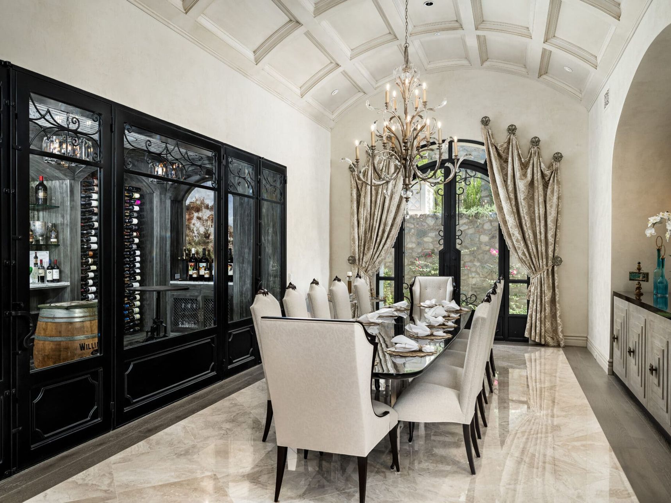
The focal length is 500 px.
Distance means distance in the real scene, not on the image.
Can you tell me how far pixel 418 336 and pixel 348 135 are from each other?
15.6 feet

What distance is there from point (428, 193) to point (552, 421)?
4118 mm

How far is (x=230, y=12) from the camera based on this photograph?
4.56 m

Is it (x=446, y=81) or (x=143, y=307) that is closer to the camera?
(x=143, y=307)

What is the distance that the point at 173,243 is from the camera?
4281 millimetres

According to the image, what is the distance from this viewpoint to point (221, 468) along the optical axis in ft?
9.76

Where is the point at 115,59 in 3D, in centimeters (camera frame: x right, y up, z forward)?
(-161, 140, 364)

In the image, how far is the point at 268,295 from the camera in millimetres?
3459

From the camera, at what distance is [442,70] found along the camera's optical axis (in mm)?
7078

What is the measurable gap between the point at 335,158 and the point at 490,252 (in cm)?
272

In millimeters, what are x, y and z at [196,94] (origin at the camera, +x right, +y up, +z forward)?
(-1273, 1437, 4553)

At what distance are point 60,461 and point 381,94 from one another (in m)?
6.11

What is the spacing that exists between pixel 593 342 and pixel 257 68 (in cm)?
511

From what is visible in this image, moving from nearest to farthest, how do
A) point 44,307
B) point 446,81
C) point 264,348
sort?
point 264,348
point 44,307
point 446,81

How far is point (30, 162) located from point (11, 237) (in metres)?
0.47

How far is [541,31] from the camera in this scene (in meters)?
5.24

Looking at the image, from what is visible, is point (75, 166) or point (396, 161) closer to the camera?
point (75, 166)

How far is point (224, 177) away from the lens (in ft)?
16.1

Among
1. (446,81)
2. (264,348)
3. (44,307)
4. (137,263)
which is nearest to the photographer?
(264,348)

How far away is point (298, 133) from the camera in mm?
6647

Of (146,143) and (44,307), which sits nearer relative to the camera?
(44,307)

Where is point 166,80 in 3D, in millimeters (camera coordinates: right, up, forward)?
(-1419, 1437, 4179)

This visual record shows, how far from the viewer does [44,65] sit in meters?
3.09
